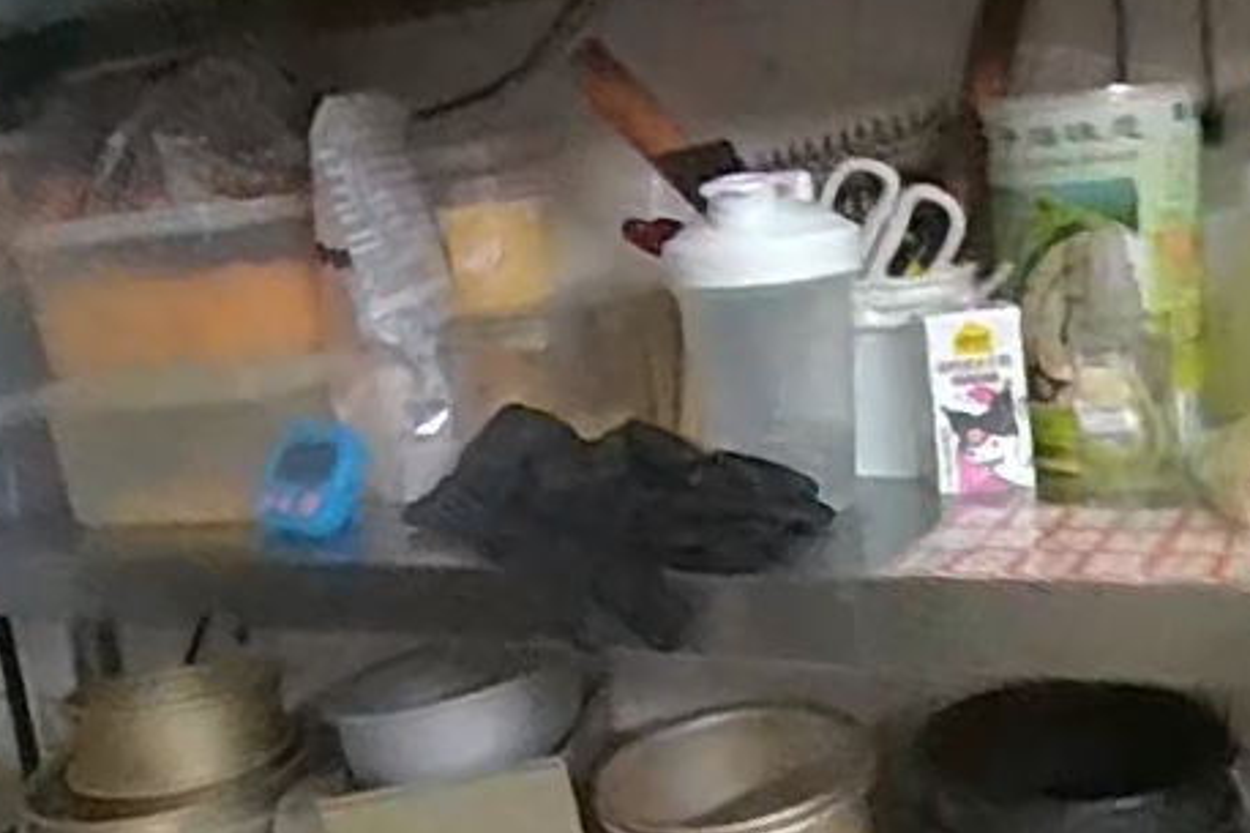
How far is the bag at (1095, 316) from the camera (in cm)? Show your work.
Edges: (1095, 86), (1113, 501)
Physical size ≈ 20.2 cm
Size in the image = √((1113 - 1095)² + (501 - 86)²) = 415 px
Focal length ≈ 1550 px
Depth = focal length × physical size / size in the image = 1550 × 20.2 / 415 = 75.4 cm
